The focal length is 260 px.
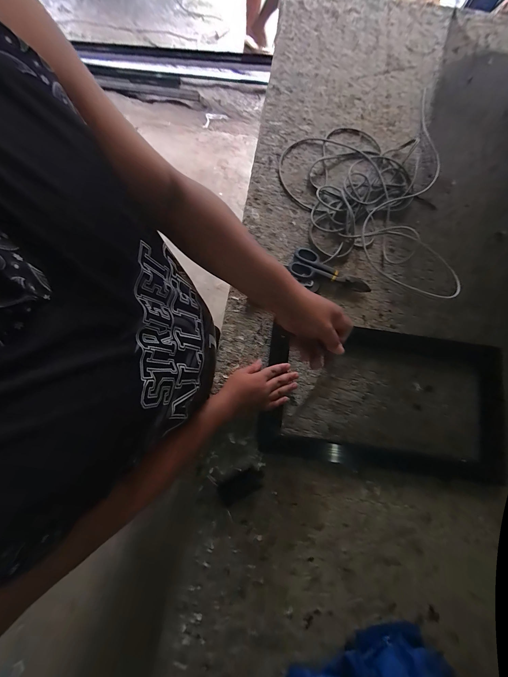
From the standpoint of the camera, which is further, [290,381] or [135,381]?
[290,381]

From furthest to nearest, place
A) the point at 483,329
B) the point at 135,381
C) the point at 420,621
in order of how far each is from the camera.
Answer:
the point at 483,329 → the point at 420,621 → the point at 135,381

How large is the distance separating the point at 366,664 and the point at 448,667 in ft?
0.489

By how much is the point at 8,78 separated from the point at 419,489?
0.776m

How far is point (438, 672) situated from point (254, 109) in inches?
108.69

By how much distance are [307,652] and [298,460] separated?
333 millimetres

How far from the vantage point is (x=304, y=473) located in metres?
0.538

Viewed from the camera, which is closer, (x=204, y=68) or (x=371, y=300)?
(x=371, y=300)

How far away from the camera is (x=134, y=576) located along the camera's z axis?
139.4 cm

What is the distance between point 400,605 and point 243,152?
2095 millimetres

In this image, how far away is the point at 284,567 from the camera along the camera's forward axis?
50.3 cm

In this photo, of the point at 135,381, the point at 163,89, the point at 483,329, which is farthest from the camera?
the point at 163,89

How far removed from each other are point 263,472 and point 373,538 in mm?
251

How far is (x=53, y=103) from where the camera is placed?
16.9cm

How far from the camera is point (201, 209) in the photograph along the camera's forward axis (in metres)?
0.345

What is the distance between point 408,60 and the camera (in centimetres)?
78.7

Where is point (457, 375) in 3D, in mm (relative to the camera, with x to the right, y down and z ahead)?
(458, 83, 590)

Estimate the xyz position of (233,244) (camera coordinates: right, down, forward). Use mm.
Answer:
(-28, -131, 363)

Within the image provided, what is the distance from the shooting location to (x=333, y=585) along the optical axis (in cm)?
49.7

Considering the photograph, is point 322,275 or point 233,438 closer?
point 233,438

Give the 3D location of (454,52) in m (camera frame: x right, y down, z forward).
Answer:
(0.608, -0.867, 0.812)

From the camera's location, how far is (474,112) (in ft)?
2.437

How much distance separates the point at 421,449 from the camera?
552mm
